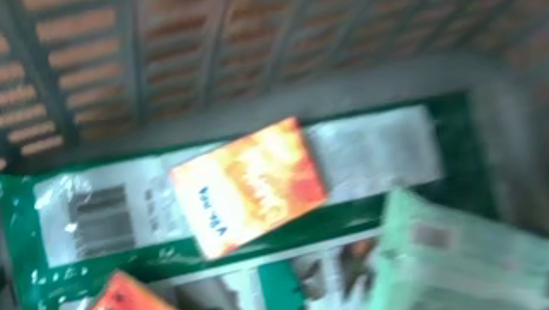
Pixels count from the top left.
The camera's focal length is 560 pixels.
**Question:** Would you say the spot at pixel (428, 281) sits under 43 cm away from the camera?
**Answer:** yep

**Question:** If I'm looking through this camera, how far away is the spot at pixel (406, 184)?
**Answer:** 34.9 cm

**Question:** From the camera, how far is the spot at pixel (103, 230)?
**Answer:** 29.9 cm

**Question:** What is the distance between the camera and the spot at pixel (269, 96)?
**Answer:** 33.8 cm

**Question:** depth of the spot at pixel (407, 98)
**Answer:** 37.0 cm

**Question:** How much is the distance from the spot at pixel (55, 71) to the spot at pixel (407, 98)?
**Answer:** 22.9 cm

